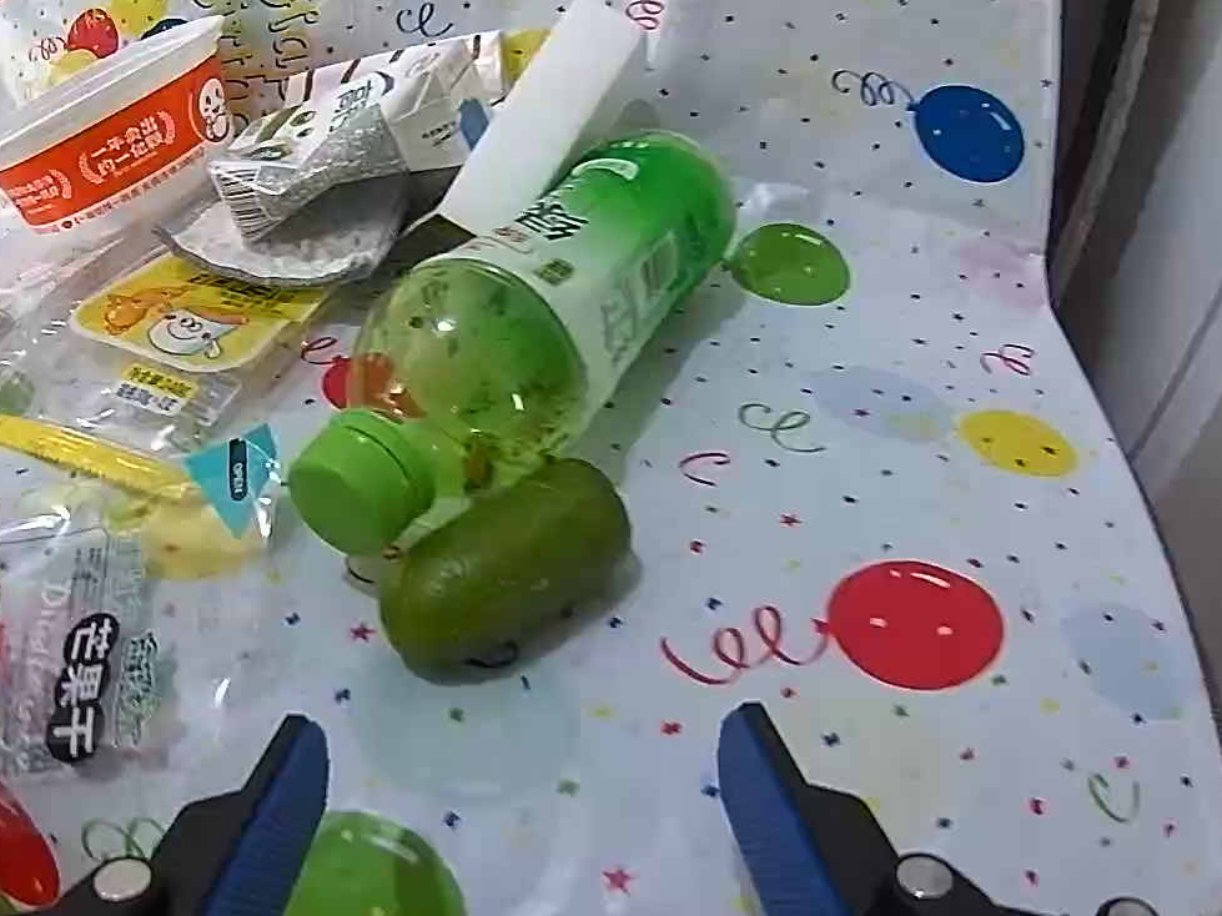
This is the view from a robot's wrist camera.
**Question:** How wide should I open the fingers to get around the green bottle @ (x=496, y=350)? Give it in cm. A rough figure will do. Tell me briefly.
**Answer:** Edge to edge, the green bottle @ (x=496, y=350) spans 6 centimeters.

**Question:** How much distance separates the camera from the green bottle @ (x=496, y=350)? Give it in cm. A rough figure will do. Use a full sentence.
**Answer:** The camera's distance to the green bottle @ (x=496, y=350) comes out to 18 centimeters.

